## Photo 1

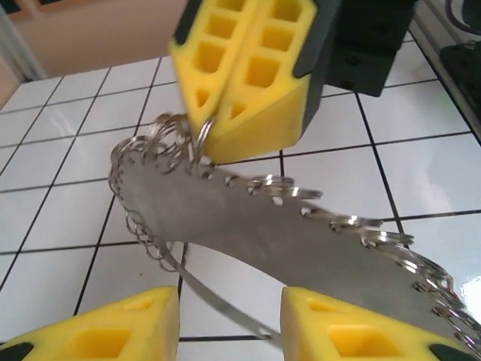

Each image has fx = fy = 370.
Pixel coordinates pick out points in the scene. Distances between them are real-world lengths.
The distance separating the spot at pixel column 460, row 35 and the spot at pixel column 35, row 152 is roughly 622 millimeters.
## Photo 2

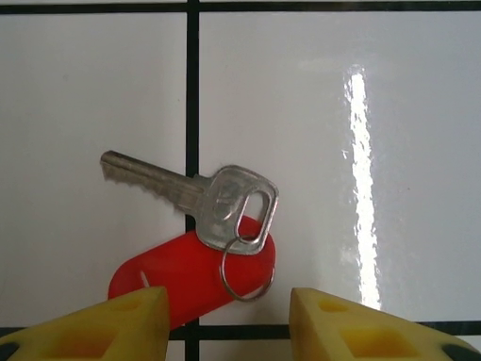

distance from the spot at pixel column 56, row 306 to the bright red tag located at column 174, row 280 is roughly 35 millimeters
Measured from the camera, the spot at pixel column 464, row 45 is 120 millimeters away.
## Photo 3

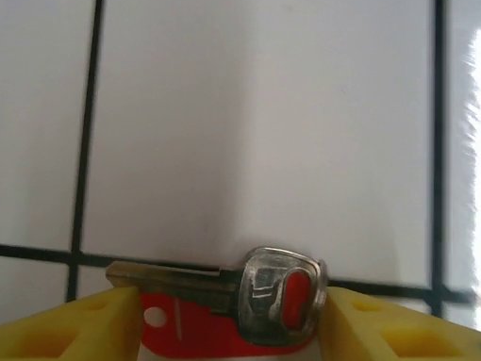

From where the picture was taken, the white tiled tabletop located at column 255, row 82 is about 106 millimeters away.
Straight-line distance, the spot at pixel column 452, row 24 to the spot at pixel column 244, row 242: 79 millimeters.
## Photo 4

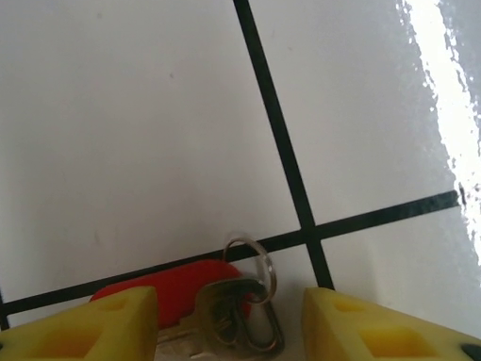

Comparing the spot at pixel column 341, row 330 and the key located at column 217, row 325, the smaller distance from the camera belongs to the spot at pixel column 341, row 330.
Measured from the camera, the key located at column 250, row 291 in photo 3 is 95 millimeters away.
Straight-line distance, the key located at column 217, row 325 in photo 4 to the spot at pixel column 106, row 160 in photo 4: 56 millimeters.
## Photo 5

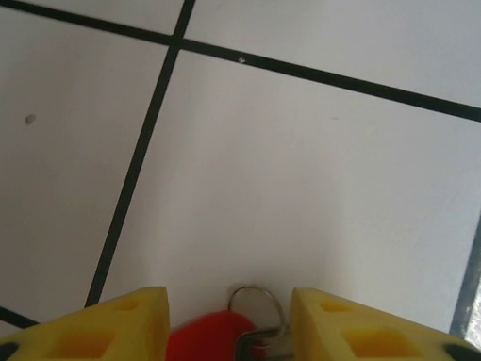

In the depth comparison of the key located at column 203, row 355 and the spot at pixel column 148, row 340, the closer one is the spot at pixel column 148, row 340.
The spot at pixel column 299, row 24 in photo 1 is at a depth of 122 millimeters.
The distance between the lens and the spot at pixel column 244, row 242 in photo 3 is 103 millimeters.
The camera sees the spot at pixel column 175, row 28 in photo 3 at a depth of 111 millimeters.
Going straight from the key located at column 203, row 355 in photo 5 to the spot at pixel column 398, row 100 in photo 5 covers 90 millimeters.
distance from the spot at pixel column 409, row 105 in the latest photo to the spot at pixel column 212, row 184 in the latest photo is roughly 61 millimeters
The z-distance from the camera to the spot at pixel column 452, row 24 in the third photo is 98 millimeters.
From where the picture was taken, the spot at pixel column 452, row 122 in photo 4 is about 91 millimeters away.
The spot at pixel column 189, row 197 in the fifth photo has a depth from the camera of 112 millimeters.
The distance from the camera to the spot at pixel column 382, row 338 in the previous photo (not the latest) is 74 millimeters.
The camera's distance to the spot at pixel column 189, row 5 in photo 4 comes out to 100 millimeters.
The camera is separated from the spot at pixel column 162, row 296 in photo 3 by 99 millimeters.
